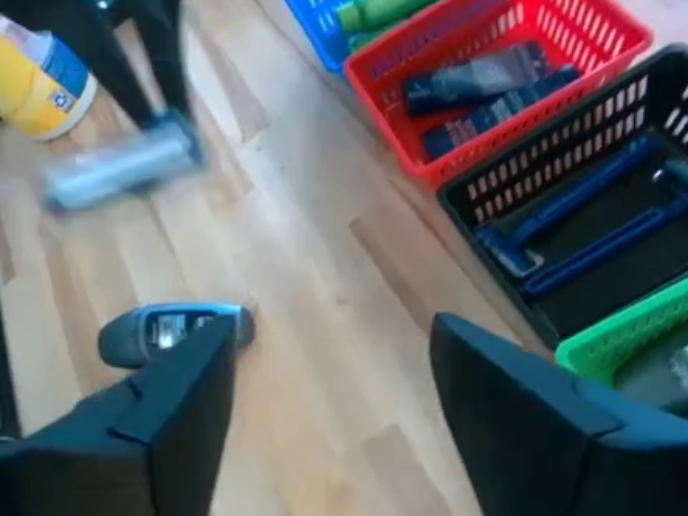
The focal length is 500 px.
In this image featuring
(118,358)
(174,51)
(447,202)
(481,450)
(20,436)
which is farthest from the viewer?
(20,436)

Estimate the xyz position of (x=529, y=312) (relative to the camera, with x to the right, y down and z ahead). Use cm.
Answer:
(9.1, 2.7, 25.9)

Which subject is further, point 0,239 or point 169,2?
point 0,239

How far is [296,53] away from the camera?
0.459 meters

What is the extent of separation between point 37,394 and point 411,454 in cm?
31.6

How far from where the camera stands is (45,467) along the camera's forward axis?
0.036 metres

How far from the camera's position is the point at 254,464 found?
1.072ft

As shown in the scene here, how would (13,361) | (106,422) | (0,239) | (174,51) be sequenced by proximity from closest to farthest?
(106,422) < (174,51) < (13,361) < (0,239)

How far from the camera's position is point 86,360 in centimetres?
40.2

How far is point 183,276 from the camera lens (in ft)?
1.324

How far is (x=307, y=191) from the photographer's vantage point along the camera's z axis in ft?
1.302

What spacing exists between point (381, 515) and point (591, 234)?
20.6 cm

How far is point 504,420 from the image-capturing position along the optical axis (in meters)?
0.081

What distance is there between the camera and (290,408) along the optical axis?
0.334 m

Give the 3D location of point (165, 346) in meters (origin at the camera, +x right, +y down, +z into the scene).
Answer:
(-0.125, 0.061, 0.341)

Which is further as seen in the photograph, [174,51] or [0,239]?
[0,239]

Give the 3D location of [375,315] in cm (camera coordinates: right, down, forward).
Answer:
(2.0, 3.8, 34.1)

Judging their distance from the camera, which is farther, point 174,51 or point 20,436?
point 20,436

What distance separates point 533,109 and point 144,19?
22.0 centimetres

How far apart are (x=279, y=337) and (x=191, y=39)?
349mm

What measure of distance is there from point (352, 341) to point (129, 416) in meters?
0.281

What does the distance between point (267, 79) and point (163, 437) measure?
1.447 feet

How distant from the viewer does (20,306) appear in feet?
1.478
